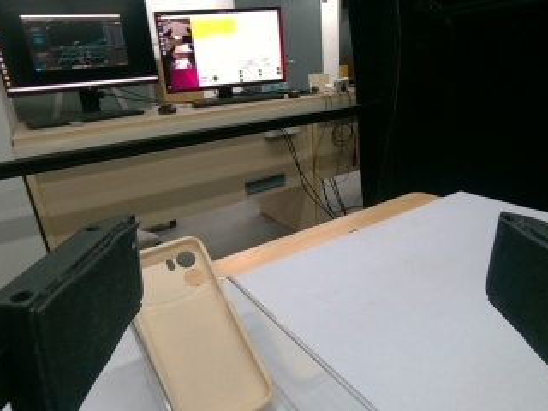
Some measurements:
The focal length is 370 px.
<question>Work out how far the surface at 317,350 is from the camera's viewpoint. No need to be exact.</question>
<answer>It's about 36 centimetres away.</answer>
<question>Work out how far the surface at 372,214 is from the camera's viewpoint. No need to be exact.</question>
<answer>It's about 72 centimetres away.</answer>
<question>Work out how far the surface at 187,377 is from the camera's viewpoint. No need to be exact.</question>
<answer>It's about 30 centimetres away.</answer>
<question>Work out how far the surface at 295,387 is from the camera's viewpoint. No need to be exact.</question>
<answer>It's about 32 centimetres away.</answer>
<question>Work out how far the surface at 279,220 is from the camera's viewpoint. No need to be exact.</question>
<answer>It's about 229 centimetres away.</answer>
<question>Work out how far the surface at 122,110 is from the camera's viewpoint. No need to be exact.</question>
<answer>It's about 162 centimetres away.</answer>
